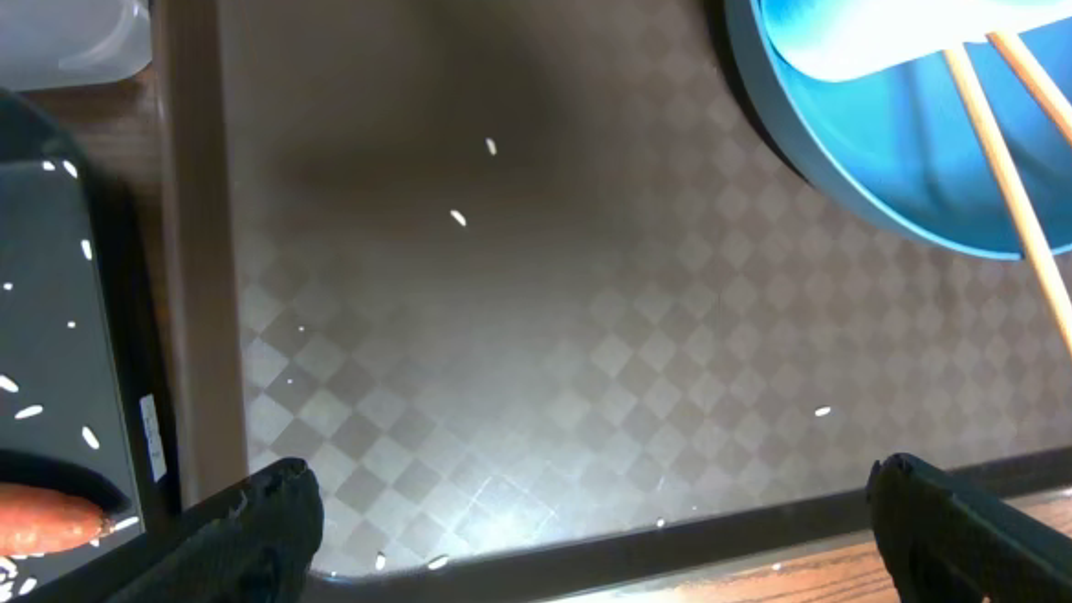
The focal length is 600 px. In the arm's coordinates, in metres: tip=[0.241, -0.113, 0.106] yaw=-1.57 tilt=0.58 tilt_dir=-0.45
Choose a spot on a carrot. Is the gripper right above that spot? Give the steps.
Carrot: at (50, 521)
Going straight down, the gripper lands at: (496, 394)
Error right in the picture ≈ -0.120 m
Error up in the picture ≈ -0.029 m
Picture right, in the arm's axes = (cos(yaw), sin(yaw)) = (cos(-1.57), sin(-1.57)) = (0.001, -1.000)
Picture up, in the arm's axes = (-sin(yaw), cos(yaw)) = (1.000, 0.001)
Move = error right · picture right + error up · picture up = -0.120 · (0.001, -1.000) + (-0.029) · (1.000, 0.001) = (-0.029, 0.120) m
New position = tip + move = (0.241, -0.113) + (-0.029, 0.120) = (0.212, 0.007) m
Distance to move = √((-0.029)² + 0.120²) = 0.123 m
Lined up (within 0.02 m)? 0.123 ≥ 0.02, so no
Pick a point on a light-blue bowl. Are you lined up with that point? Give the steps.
Light-blue bowl: at (873, 132)
Going straight down, the gripper lands at: (496, 394)
Error right in the picture ≈ 0.152 m
Error up in the picture ≈ 0.105 m
Picture right, in the arm's axes = (cos(yaw), sin(yaw)) = (cos(-1.57), sin(-1.57)) = (0.001, -1.000)
Picture up, in the arm's axes = (-sin(yaw), cos(yaw)) = (1.000, 0.001)
Move = error right · picture right + error up · picture up = 0.152 · (0.001, -1.000) + 0.105 · (1.000, 0.001) = (0.105, -0.152) m
New position = tip + move = (0.241, -0.113) + (0.105, -0.152) = (0.346, -0.265) m
Distance to move = √(0.105² + (-0.152)²) = 0.185 m
Lined up (within 0.02 m)? 0.185 ≥ 0.02, so no
